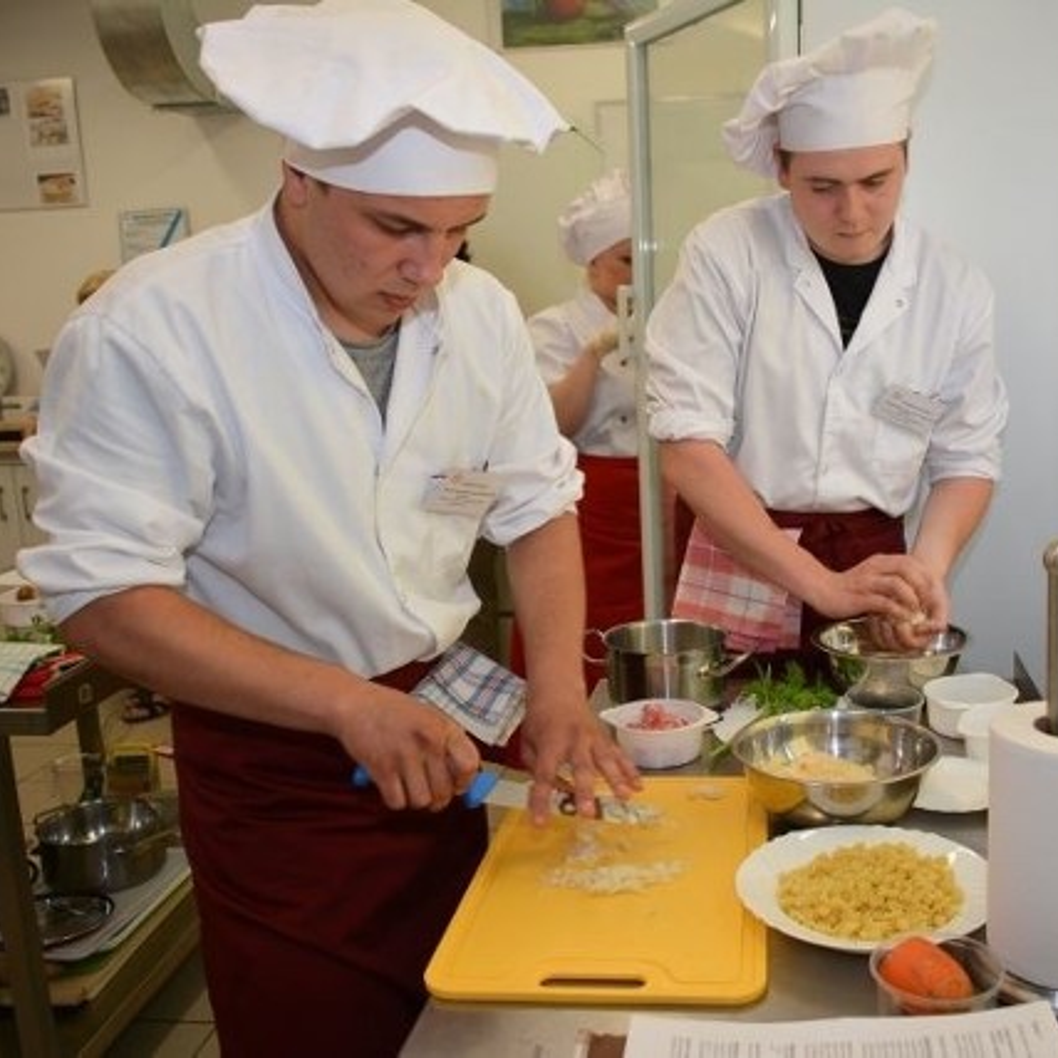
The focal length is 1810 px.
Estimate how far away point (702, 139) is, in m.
3.520
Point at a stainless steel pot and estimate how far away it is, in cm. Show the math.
Location: (667, 662)
Edges: (588, 657), (742, 662)
Apparent size = sqrt((742 - 588)^2 + (662 - 657)^2) = 154 px
Real size ≈ 18.7 cm
Depth = focal length * real size / apparent size = 1810 * 18.7 / 154 = 219.8 cm
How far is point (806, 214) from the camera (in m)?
2.456
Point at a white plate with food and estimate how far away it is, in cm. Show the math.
Location: (875, 838)
Edges: (737, 880), (984, 885)
Apparent size = sqrt((984 - 737)^2 + (885 - 880)^2) = 247 px
Real size ≈ 23.7 cm
Depth = focal length * real size / apparent size = 1810 * 23.7 / 247 = 173.7 cm
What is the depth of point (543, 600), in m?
2.182
